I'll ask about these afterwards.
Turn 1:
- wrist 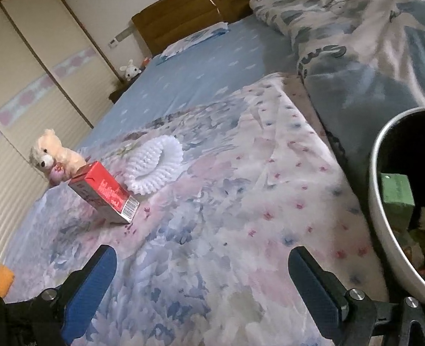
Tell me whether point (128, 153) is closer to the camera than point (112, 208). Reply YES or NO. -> NO
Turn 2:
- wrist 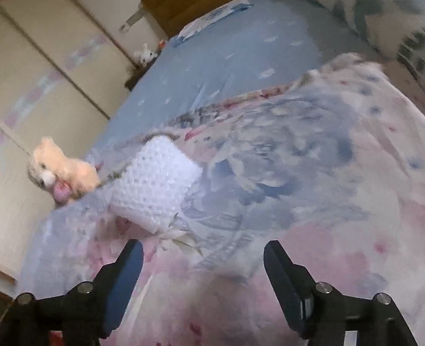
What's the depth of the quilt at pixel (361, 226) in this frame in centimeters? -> 10.7 cm
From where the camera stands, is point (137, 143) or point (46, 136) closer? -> point (137, 143)
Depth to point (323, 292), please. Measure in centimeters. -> 6.9 cm
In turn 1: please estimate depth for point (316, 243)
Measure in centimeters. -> 13.9 cm
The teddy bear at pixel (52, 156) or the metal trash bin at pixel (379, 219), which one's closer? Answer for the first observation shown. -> the metal trash bin
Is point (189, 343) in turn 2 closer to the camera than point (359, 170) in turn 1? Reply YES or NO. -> YES
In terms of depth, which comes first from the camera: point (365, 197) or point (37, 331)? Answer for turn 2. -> point (37, 331)
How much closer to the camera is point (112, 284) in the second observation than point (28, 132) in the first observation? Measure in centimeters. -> 117.5 cm
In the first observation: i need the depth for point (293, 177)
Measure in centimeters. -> 19.1 cm
